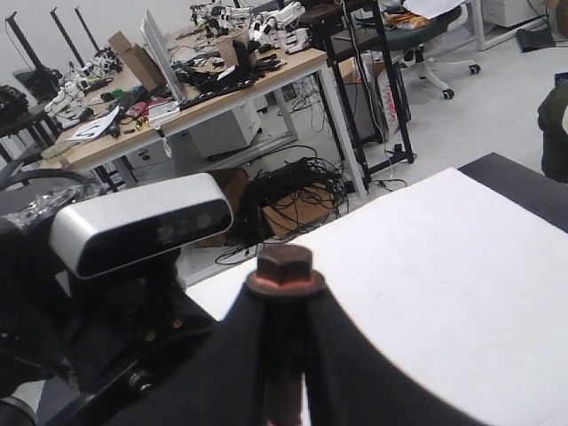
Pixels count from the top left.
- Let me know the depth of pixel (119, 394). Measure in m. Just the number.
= 0.17
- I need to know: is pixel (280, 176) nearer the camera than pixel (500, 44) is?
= yep
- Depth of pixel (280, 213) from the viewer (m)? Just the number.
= 1.92
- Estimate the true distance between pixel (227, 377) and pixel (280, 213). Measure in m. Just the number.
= 1.85
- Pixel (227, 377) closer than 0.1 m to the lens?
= yep
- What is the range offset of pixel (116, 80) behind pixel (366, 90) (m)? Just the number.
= 0.53
